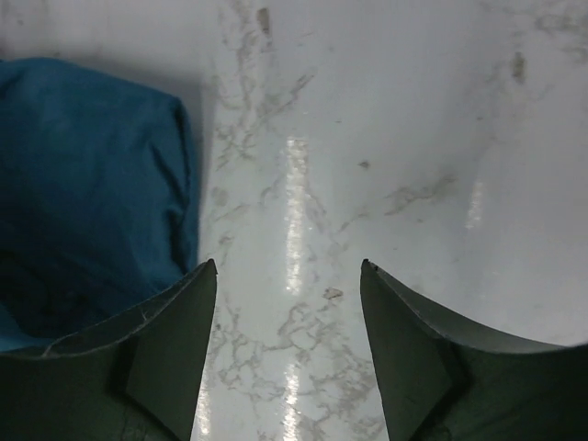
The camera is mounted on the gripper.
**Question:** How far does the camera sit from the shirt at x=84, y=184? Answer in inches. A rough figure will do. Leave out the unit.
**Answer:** 10

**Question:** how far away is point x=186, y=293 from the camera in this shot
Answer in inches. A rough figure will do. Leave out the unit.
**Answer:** 4

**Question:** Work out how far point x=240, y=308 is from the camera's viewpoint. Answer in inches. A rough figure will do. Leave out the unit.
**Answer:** 10

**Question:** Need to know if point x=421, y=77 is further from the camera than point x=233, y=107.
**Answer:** nope

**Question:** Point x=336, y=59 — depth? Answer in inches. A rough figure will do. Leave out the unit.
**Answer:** 7

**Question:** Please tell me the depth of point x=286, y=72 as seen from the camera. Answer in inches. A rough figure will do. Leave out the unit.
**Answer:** 8

